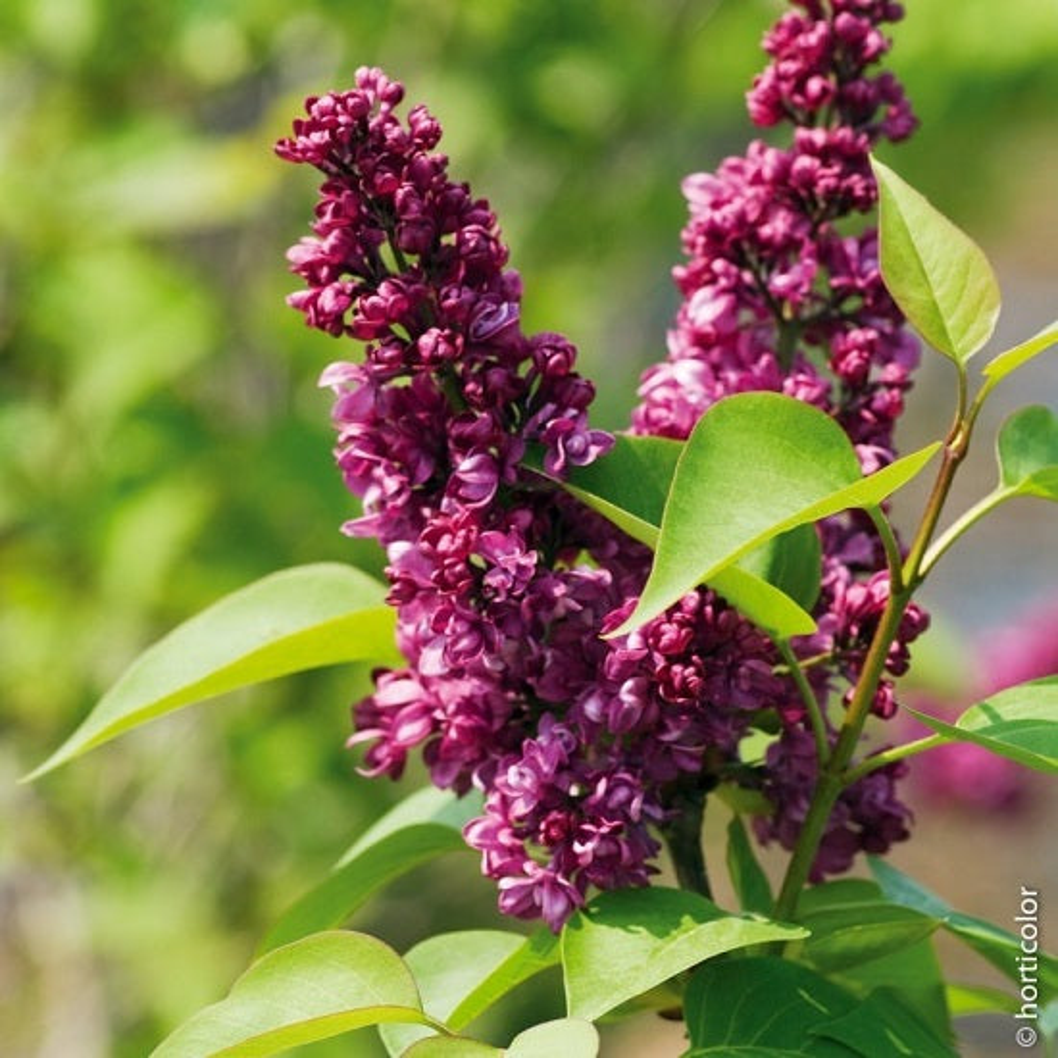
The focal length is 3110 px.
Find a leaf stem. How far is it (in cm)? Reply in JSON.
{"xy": [868, 680], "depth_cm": 63.3}
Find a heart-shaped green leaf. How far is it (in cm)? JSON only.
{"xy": [247, 649], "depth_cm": 66.7}
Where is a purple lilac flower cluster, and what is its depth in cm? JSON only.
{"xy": [468, 508], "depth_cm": 61.0}
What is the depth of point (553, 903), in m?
0.62
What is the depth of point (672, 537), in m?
0.57
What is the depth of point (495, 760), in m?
0.64
